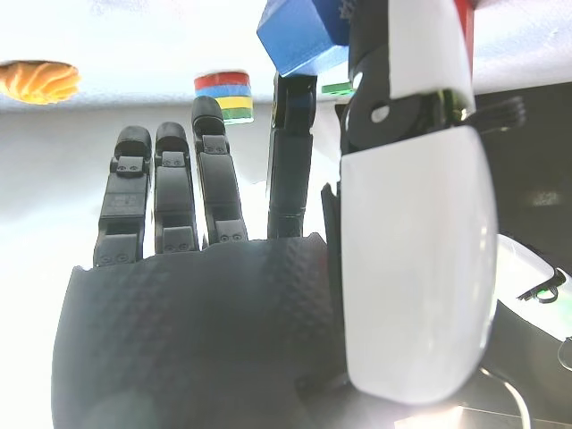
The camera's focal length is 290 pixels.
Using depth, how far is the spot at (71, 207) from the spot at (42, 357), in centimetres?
17.0 cm.
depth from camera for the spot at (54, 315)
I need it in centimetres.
30.3 cm.
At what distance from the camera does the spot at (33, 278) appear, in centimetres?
29.1 cm.
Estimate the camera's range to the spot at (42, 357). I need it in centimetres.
29.9 cm.
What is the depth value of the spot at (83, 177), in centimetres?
31.3 cm.
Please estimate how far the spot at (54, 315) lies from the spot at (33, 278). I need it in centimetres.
4.6 cm.
